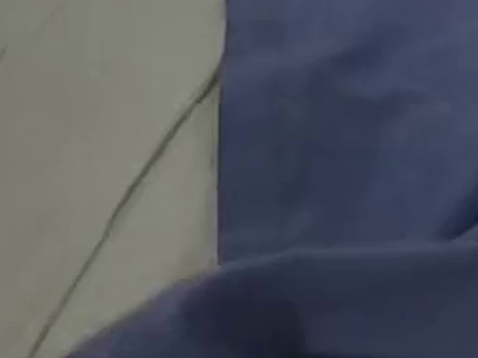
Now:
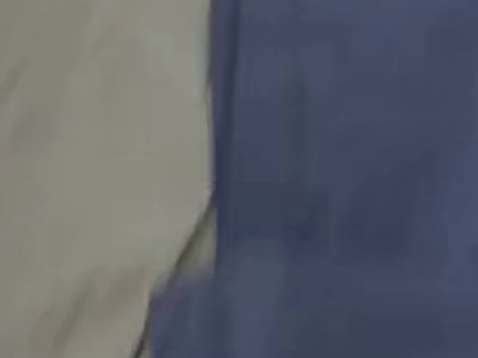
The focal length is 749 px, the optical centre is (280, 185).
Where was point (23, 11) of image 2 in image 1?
out of view
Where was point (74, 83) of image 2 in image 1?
[56, 50]
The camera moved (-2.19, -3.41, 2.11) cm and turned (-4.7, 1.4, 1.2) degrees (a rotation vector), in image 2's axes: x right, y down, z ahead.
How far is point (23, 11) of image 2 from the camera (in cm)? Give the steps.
Same point in image 1: out of view, so can't triangulate
Depth by eye ≈ 23.7 cm
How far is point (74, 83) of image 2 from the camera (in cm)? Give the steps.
Same point in image 1: (56, 50)
Lens distortion: too large to triangulate
Depth by eye ≈ 22.1 cm
